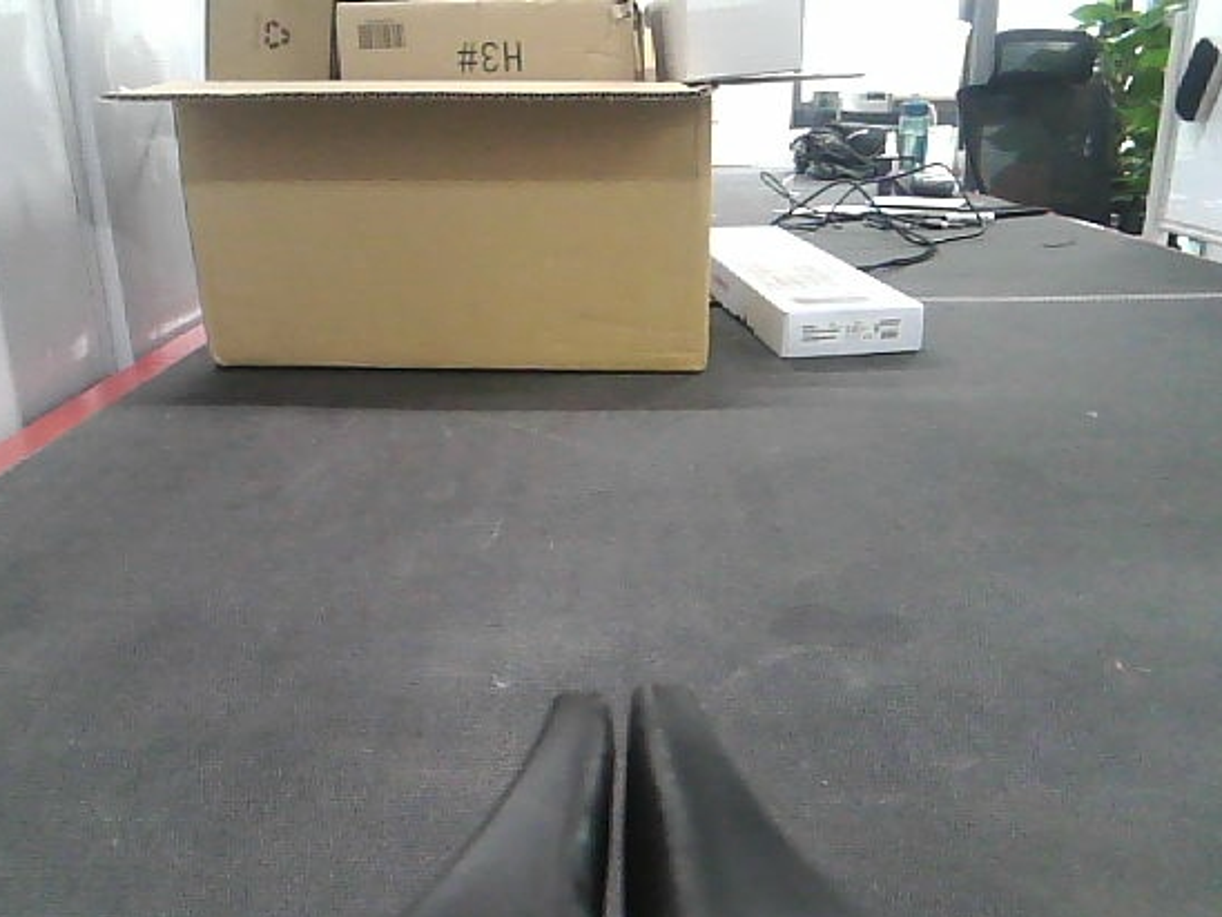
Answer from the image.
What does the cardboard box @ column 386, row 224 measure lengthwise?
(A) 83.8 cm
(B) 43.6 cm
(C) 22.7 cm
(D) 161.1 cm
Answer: (B)
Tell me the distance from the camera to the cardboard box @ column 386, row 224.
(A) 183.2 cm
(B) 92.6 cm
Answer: (B)
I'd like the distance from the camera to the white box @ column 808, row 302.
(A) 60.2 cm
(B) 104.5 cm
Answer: (B)
